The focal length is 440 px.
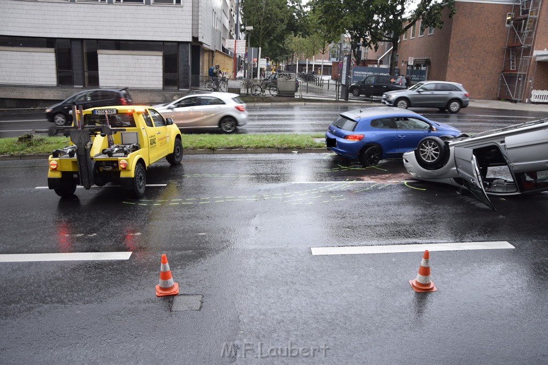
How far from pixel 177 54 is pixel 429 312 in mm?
27277

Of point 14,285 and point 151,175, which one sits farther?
point 151,175

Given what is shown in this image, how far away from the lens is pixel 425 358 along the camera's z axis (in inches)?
165

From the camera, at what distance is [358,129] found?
1156cm

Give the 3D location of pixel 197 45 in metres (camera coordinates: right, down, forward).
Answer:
(-5.83, -10.41, 33.50)

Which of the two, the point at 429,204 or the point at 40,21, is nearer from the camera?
the point at 429,204

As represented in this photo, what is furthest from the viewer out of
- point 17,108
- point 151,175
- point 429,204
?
point 17,108

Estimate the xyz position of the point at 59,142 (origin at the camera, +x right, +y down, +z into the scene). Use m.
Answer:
(-6.95, -1.30, 14.29)

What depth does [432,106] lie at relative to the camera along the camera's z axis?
81.7 feet

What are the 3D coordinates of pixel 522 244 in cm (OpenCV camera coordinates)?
(393, 98, 696)

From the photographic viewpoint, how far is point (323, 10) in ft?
115

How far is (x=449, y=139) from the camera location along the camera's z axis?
1049 cm

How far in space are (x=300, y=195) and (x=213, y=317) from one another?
16.0 ft

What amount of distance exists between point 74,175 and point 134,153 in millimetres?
1240

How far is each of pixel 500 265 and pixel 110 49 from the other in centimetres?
2845

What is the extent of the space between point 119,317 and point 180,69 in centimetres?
2624

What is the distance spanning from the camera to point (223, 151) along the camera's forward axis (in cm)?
1415

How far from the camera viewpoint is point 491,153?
9414mm

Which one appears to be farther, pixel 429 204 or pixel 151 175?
pixel 151 175

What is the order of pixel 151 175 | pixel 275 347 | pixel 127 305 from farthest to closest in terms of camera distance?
1. pixel 151 175
2. pixel 127 305
3. pixel 275 347

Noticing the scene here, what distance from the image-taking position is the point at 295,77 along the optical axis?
3794 centimetres

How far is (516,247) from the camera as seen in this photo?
22.5 feet

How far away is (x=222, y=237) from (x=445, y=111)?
22492mm
